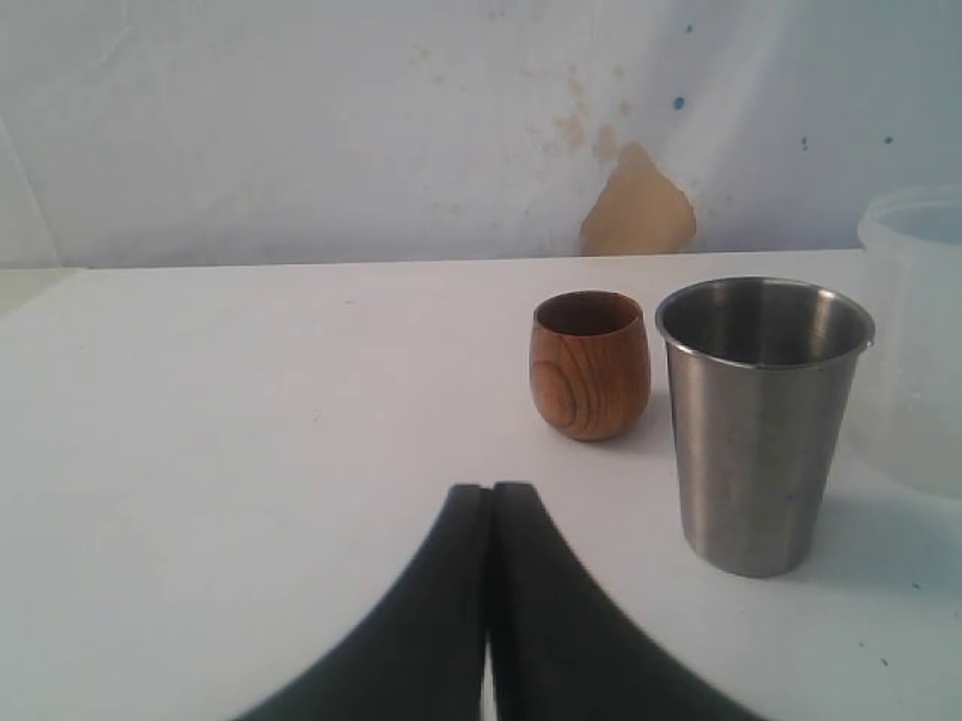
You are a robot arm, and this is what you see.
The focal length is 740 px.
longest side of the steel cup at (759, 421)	13.8 cm
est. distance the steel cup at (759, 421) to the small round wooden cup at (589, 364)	12.9 cm
